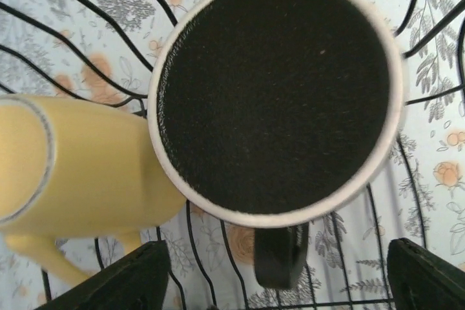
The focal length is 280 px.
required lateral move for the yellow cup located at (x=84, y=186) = Left
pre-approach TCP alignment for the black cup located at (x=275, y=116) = Left: 0.1 cm / up: 4.5 cm
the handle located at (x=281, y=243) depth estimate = 10.1 cm
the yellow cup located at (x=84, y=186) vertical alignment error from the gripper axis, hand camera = Up: 0.6 cm
